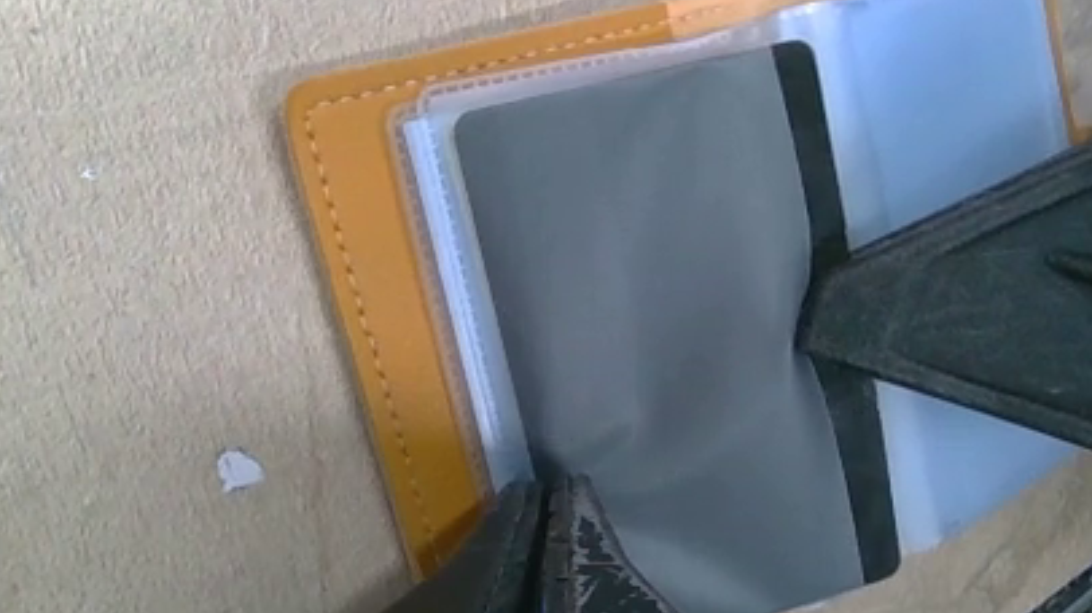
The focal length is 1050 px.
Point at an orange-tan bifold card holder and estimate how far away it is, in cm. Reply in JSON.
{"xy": [568, 211], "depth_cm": 14.7}
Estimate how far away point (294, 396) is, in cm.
13.6
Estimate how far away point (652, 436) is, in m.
0.16
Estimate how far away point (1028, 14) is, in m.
0.20
